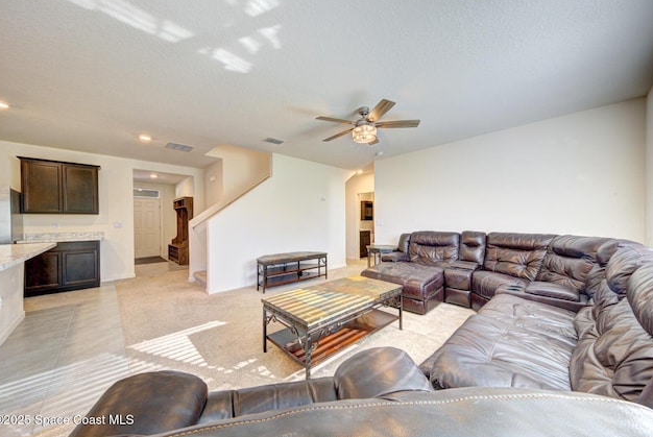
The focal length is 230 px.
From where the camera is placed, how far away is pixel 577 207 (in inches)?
127

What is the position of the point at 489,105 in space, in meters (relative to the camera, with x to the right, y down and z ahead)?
(2.06, -1.42, 2.90)

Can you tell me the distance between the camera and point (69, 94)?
2.43 m

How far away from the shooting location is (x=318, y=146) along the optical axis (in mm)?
4352

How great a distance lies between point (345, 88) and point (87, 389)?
3382 millimetres

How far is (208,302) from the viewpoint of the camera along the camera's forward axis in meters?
3.53

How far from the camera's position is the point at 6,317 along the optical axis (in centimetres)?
248

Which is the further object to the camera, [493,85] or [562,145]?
[562,145]

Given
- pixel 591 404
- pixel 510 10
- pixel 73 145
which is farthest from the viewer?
pixel 73 145

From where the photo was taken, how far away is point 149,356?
214cm

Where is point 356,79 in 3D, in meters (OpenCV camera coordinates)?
(0.29, -1.37, 2.26)

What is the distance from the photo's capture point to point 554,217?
3394 millimetres

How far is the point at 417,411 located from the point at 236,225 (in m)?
4.39

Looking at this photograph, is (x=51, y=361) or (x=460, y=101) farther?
(x=460, y=101)

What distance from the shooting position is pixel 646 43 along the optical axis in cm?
187

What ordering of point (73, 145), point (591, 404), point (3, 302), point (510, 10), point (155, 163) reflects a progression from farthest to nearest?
point (155, 163), point (73, 145), point (3, 302), point (510, 10), point (591, 404)

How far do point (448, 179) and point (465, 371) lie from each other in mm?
3974

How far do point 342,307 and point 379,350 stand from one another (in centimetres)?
101

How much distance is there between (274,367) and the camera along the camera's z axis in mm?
1970

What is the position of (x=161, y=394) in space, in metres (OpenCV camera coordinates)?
(-0.59, 0.63, 0.83)

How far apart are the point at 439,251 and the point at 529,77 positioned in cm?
264

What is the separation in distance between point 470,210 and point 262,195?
13.0ft

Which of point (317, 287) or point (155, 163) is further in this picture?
point (155, 163)
